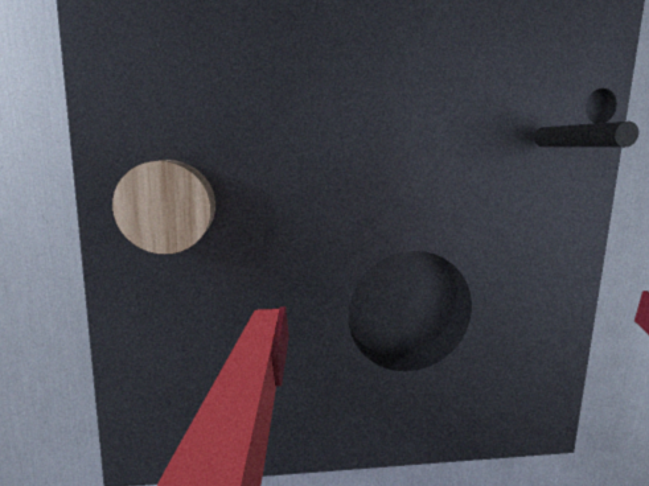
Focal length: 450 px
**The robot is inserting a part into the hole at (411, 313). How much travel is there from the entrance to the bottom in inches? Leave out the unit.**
0.6

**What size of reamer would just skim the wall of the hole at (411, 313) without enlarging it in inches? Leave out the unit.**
2.0

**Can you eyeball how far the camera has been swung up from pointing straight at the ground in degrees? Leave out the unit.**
13

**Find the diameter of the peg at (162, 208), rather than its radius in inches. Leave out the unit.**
1.2

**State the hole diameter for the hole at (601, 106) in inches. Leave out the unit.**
0.5

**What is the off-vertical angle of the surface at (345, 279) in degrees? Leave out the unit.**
90

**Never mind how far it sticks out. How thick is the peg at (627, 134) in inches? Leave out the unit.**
0.3

